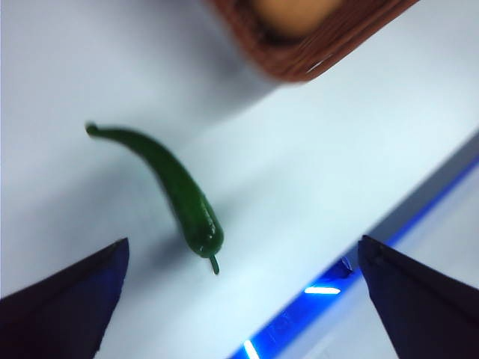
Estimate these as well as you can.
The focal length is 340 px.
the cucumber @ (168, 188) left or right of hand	Left
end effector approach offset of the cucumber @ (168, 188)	0.152 m
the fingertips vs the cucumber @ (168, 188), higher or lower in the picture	Lower
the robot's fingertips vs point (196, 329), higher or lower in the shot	Higher
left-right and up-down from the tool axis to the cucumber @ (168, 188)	Left by 0.065 m and down by 0.035 m
